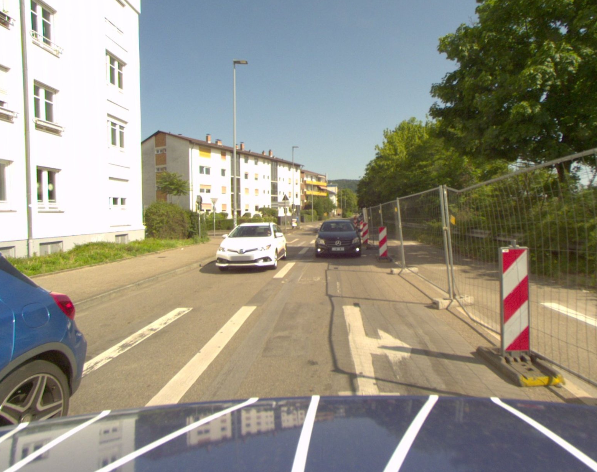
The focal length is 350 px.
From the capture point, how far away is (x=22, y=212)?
11463mm

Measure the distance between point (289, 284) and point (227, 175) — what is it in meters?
52.2

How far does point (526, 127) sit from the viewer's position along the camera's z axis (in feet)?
30.5

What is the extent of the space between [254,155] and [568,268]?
60.1m

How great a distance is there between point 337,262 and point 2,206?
10.7m

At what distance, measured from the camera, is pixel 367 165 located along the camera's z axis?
5764cm

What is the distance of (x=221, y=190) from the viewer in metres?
57.3

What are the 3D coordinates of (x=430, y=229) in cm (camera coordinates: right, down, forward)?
(805, -39, 2082)

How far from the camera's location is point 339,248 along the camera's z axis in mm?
13320

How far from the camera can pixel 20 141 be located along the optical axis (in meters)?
11.3

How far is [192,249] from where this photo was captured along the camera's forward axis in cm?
1818

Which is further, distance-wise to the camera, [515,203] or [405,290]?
[515,203]

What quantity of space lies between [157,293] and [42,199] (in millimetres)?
7156

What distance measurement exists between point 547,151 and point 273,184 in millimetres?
62127

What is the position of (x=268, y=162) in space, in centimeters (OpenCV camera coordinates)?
(-563, -1434, 6798)

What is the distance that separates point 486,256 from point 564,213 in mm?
3387

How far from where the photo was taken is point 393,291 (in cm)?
781

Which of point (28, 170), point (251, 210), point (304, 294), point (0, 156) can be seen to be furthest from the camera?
point (251, 210)

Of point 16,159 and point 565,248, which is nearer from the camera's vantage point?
point 565,248

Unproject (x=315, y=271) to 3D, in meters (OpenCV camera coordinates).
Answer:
(0.57, 1.10, 11.02)

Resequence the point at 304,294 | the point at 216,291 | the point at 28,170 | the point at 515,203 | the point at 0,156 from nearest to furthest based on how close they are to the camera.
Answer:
the point at 304,294 → the point at 216,291 → the point at 0,156 → the point at 28,170 → the point at 515,203

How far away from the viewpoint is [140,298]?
8.10 metres

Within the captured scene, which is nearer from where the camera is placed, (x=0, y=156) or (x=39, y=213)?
(x=0, y=156)
